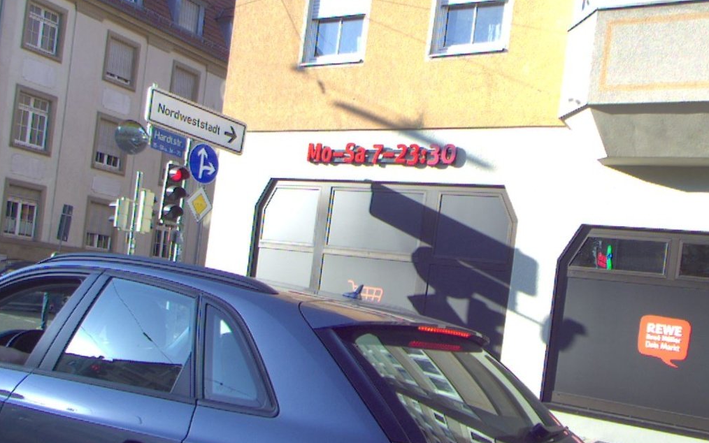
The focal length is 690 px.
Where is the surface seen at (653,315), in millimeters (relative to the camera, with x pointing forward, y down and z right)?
(8581, 1152, 3860)

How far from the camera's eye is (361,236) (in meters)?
11.3

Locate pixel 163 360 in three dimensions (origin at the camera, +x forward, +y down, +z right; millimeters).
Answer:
(2998, 582, -822)

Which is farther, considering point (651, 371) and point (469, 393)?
point (651, 371)

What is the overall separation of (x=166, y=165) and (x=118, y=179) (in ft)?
8.85

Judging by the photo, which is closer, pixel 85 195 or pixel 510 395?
pixel 510 395

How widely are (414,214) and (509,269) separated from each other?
1804 mm

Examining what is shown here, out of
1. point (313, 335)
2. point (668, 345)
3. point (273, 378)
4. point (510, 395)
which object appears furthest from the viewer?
point (668, 345)

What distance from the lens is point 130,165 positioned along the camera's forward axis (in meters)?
31.2

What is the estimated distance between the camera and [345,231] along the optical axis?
11.5 meters

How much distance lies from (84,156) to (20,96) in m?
3.07

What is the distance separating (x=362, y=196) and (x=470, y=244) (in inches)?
82.1

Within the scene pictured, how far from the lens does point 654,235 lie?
8.72 meters

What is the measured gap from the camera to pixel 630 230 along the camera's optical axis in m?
8.89

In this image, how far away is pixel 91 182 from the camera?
97.5 feet

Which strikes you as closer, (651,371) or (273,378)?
(273,378)

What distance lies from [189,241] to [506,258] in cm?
2579

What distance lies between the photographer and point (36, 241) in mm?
27827

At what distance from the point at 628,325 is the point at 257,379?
6.76 meters

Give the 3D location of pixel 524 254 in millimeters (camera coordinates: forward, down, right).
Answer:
(9599, 451, 2393)

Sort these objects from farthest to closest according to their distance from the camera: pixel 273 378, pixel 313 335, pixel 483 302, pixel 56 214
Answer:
pixel 56 214
pixel 483 302
pixel 273 378
pixel 313 335

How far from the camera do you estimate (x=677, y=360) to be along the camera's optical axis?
831 centimetres

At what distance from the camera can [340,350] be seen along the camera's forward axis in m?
2.10
